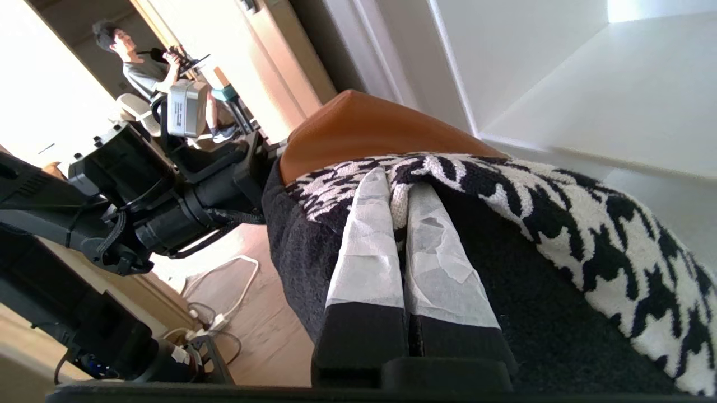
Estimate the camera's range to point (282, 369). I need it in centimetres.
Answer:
Somewhere near 146 cm.
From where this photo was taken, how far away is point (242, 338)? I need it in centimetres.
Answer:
I'd say 173 cm.
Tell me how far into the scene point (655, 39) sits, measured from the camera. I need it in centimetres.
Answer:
Approximately 77 cm.
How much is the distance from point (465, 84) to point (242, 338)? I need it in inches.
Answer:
Approximately 61 in.
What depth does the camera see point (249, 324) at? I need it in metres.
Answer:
The depth is 1.78 m.
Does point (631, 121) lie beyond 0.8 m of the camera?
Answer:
No
